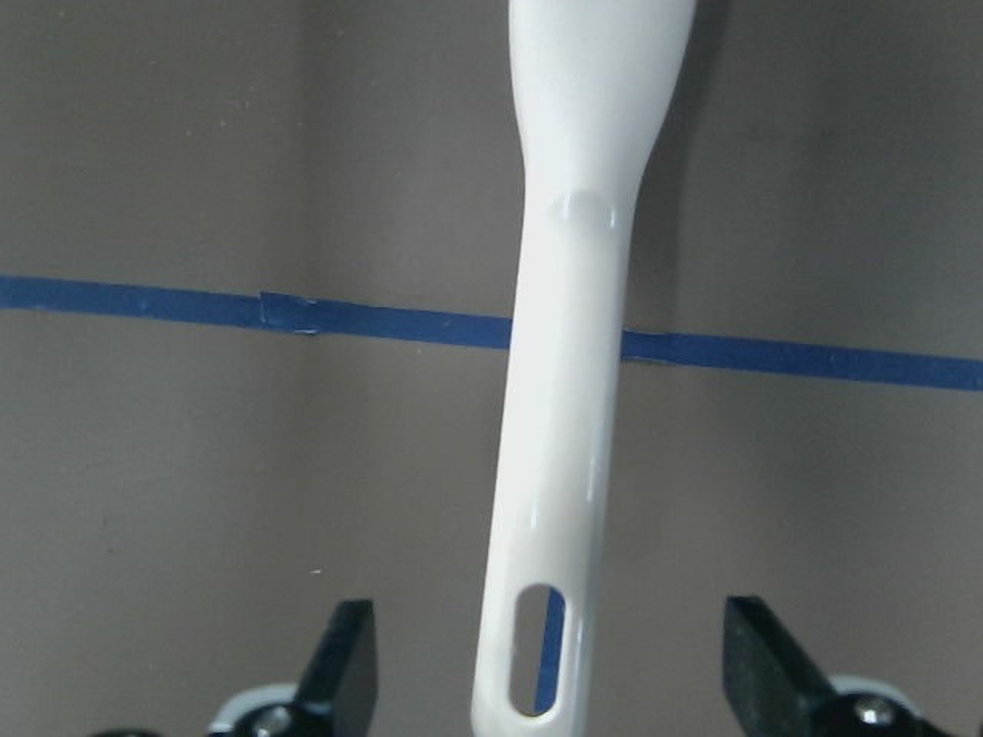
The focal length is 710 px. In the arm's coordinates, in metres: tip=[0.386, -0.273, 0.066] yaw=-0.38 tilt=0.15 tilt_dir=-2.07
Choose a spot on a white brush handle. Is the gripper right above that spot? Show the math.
White brush handle: at (595, 62)
Spot straight below the gripper: (548, 630)
Gap right in the picture ≈ 0.010 m
Gap up in the picture ≈ 0.121 m
Picture right, in the arm's axes = (cos(yaw), sin(yaw)) = (cos(-0.38), sin(-0.38)) = (0.929, -0.371)
Picture up, in the arm's axes = (-sin(yaw), cos(yaw)) = (0.371, 0.929)
Move = gap right × picture right + gap up × picture up = 0.010 × (0.929, -0.371) + 0.121 × (0.371, 0.929) = (0.054, 0.109) m
New position = tip + move = (0.386, -0.273) + (0.054, 0.109) = (0.440, -0.164) m
Distance to move = √(0.054² + 0.109²) = 0.122 m
Lined up (within 0.02 m)? 0.122 ≥ 0.02, so no
